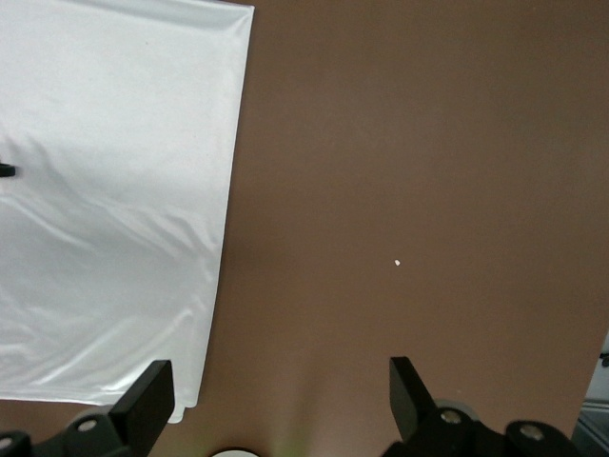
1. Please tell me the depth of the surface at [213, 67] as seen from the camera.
55.5 cm
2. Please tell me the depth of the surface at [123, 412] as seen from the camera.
11.3 cm
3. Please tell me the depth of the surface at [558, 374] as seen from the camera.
71.1 cm
